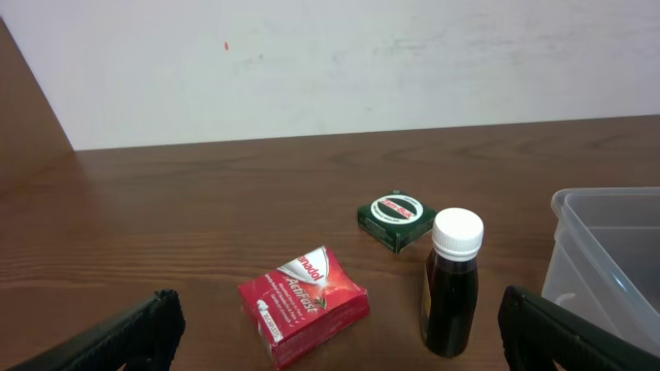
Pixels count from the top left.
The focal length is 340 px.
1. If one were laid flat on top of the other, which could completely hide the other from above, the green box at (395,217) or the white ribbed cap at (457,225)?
The green box.
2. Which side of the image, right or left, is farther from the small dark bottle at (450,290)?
Left.
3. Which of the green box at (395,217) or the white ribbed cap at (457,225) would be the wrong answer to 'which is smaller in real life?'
The green box.
